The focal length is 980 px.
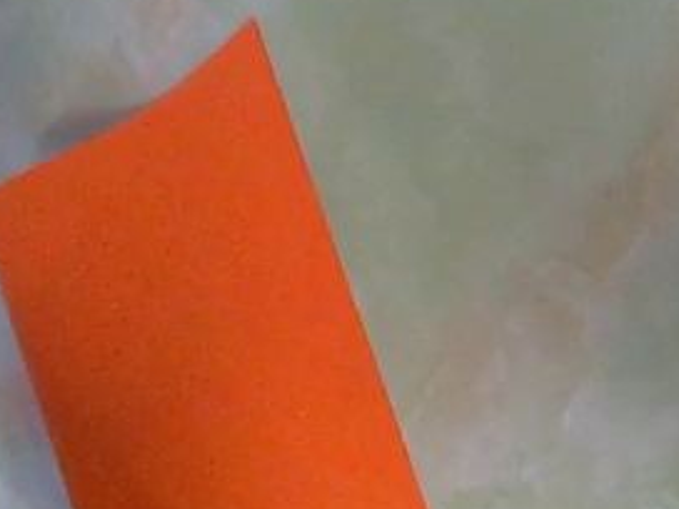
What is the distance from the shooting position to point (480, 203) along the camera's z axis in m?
0.13

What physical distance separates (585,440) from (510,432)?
0.043 ft

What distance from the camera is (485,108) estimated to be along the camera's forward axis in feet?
0.42

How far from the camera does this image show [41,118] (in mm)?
228

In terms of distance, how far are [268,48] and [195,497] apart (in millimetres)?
89

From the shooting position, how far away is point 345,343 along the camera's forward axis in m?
0.16

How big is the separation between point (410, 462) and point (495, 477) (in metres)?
0.02

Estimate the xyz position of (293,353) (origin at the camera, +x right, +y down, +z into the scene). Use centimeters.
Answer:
(-0.8, 1.7, 16.7)

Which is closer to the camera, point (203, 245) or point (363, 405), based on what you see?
point (363, 405)

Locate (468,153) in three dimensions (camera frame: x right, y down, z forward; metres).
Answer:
(0.017, -0.013, 0.131)

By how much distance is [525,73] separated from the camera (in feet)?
0.40

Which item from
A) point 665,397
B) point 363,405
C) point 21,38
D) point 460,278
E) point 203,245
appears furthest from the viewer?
point 21,38

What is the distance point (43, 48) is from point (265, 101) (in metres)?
0.08

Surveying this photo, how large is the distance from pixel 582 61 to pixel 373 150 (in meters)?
0.04

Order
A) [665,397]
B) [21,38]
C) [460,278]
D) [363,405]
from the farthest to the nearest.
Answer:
[21,38]
[363,405]
[460,278]
[665,397]

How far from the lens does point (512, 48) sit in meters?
0.12

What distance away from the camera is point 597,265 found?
11.8 cm

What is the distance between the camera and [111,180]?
0.20 m

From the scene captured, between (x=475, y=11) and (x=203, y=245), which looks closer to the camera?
(x=475, y=11)

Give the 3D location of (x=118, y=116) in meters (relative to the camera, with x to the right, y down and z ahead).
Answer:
(-0.043, -0.027, 0.199)

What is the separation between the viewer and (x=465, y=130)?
0.13 metres

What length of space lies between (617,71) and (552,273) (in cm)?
2.7
